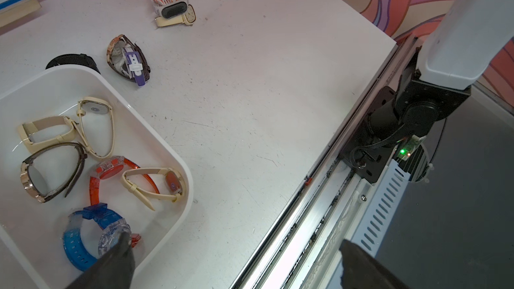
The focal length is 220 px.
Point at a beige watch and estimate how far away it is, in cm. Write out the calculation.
Pixel: (188, 18)
Edges: (159, 26), (194, 13)
Size in pixels = sqrt((194 - 159)^2 + (26 - 13)^2) = 37 px
Physical size: about 7.0 cm
Depth = focal length * physical size / size in pixels = 220 * 7.0 / 37 = 41.6 cm
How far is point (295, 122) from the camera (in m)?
0.39
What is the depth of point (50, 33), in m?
0.36
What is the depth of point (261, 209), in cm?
32.0
